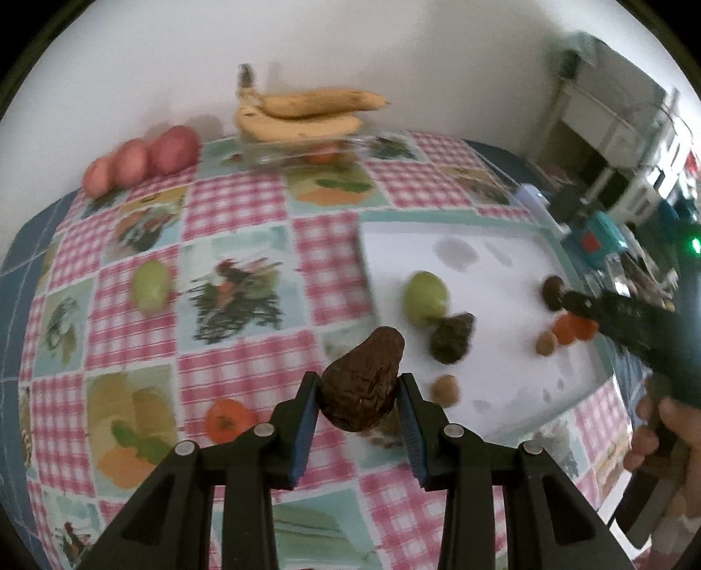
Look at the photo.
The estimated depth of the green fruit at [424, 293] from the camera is 8in.
